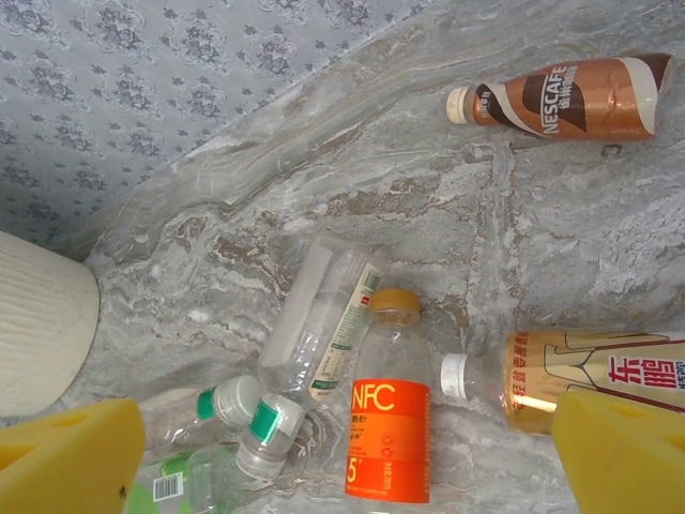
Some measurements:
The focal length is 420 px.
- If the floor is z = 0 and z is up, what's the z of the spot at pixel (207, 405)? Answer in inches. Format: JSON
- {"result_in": 2.0}
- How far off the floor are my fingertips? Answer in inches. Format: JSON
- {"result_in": 9.9}
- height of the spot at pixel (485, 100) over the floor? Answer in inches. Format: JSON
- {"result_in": 1.4}
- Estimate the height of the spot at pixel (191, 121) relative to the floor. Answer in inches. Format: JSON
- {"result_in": 0.9}
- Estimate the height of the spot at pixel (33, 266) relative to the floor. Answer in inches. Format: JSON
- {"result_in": 3.6}
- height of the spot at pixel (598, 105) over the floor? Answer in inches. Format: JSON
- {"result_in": 2.1}
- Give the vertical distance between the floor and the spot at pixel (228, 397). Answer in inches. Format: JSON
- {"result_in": 1.8}
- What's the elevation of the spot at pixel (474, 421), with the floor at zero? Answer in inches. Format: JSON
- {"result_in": 0.0}
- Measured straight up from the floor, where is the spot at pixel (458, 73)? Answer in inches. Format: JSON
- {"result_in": 0.0}
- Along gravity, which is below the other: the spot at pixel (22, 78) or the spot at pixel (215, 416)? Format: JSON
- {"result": "spot at pixel (215, 416)"}
